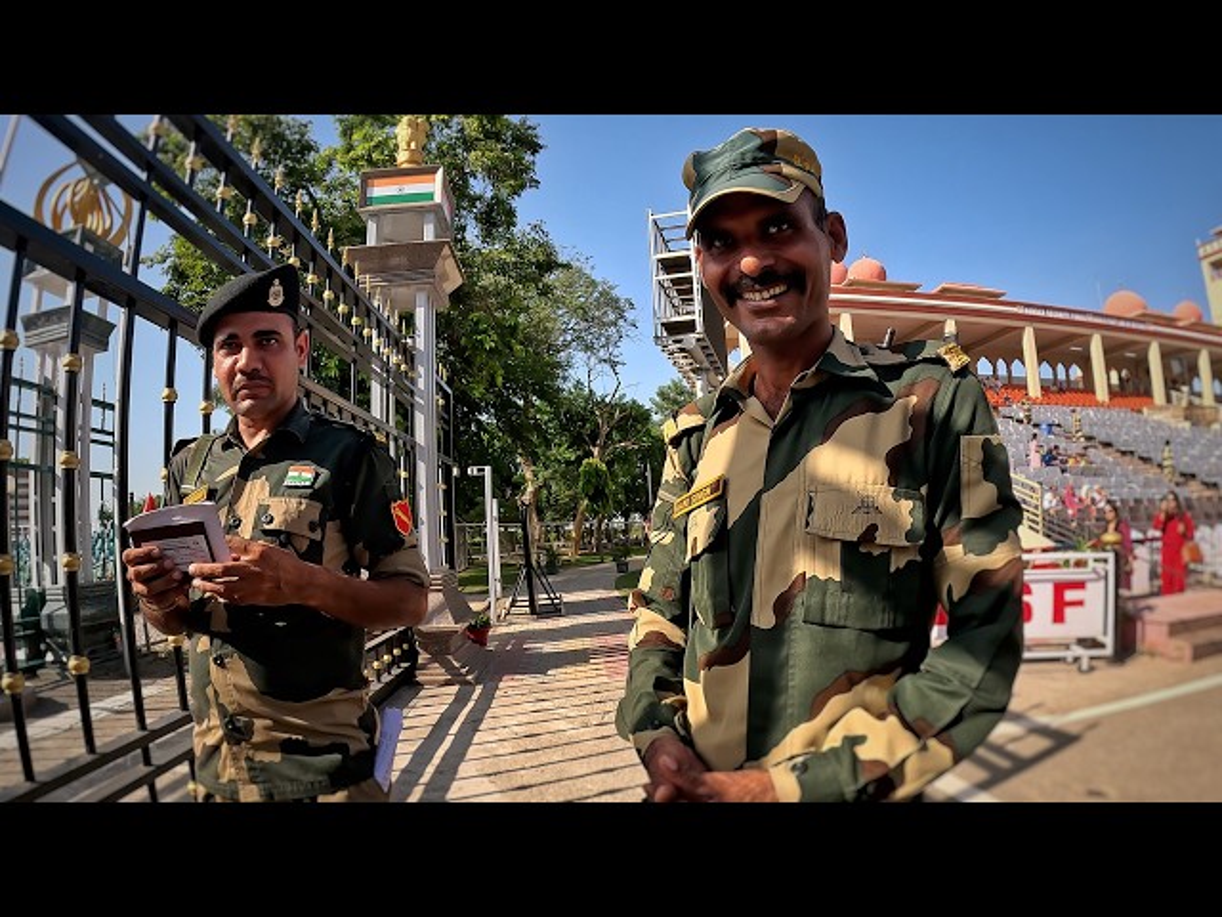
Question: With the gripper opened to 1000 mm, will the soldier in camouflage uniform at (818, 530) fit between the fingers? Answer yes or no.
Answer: yes

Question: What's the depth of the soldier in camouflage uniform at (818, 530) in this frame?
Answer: 1053 mm

